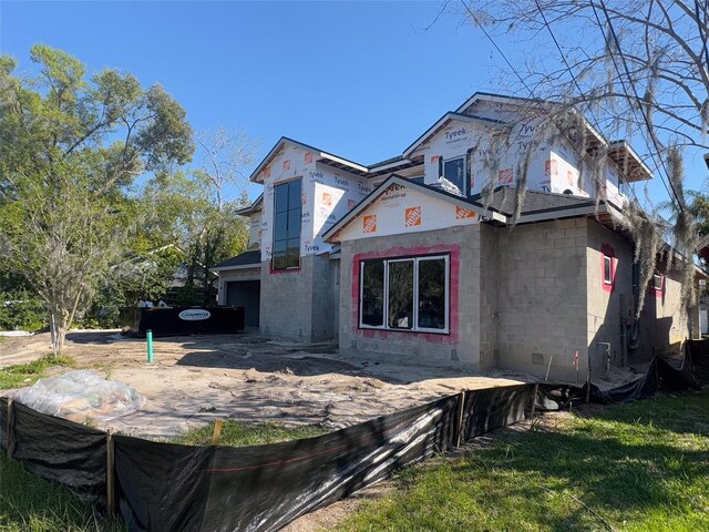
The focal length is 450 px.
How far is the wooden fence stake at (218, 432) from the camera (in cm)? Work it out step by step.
Edges: (219, 419), (215, 445)
Real size ≈ 18.6 cm
Size in the image = √((219 − 215)² + (445 − 419)²) = 26 px
Distance from the camera = focal length × real size / size in the image = 450 × 18.6 / 26 = 321.9 cm
